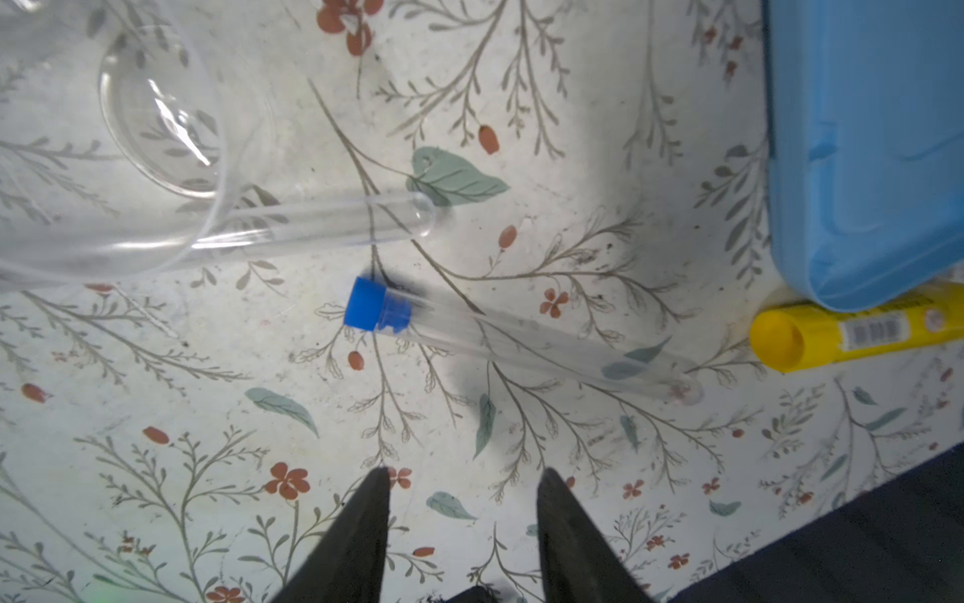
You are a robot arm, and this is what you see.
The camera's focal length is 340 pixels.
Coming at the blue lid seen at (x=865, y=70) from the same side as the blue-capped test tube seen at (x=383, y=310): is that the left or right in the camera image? left
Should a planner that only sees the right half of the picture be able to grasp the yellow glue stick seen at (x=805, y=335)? yes
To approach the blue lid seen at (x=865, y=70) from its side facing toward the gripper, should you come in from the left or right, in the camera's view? left
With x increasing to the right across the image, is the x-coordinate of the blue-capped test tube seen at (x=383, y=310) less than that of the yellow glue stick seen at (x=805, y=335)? yes
